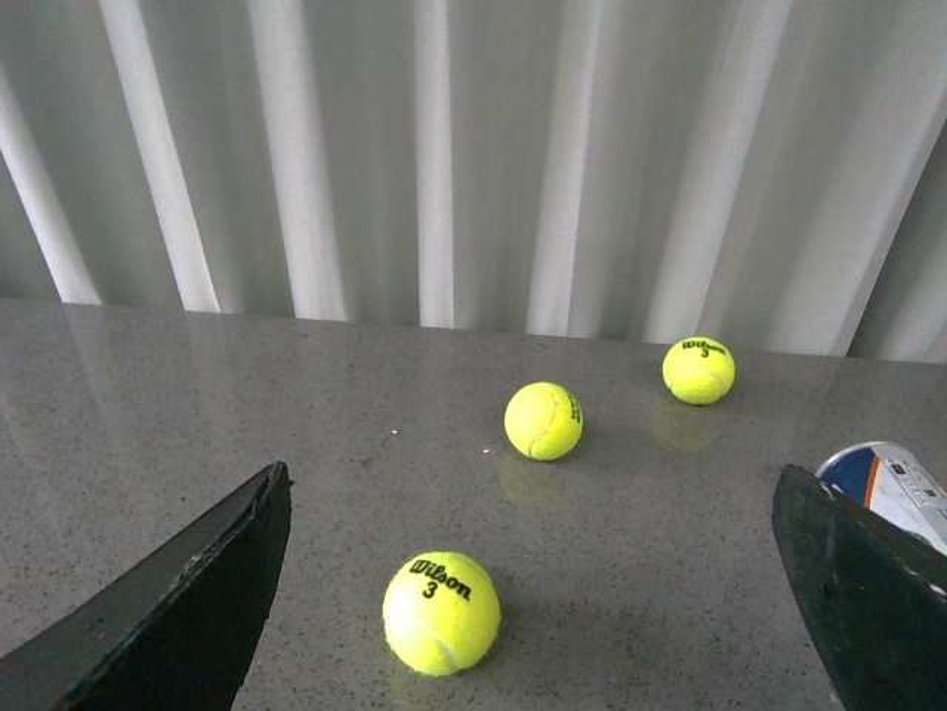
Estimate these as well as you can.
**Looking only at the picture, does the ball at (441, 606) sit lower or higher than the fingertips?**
Lower

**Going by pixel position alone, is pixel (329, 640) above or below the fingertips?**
Below

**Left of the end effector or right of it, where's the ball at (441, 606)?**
Left

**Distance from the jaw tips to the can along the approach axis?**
20.1 cm

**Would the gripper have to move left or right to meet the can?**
Right

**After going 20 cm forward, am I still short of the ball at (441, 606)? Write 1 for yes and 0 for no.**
0

